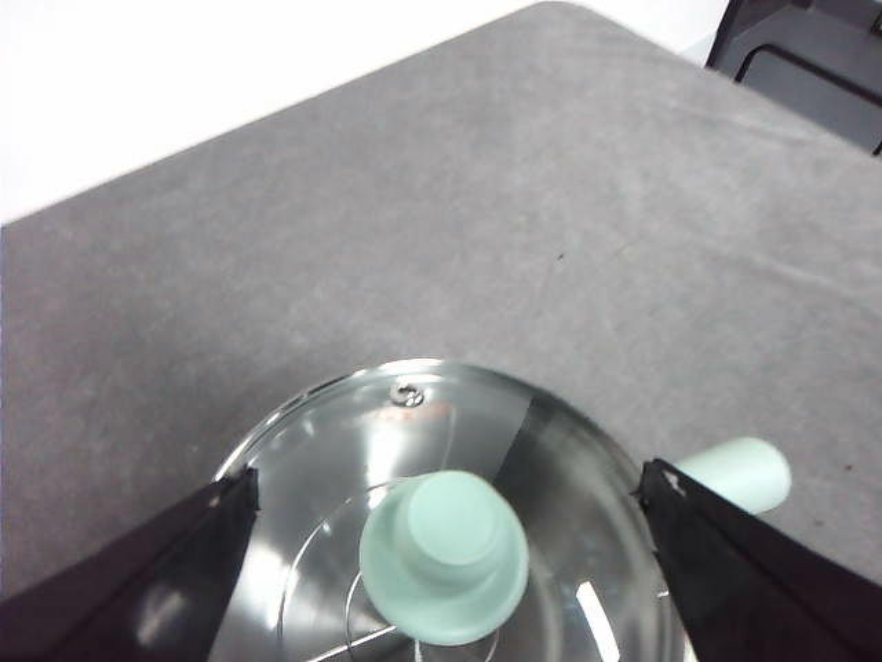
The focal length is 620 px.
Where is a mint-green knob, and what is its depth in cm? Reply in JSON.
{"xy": [444, 556], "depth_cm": 16.4}
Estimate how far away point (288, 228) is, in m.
0.48
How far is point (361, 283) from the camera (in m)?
0.46
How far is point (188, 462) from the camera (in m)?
0.36
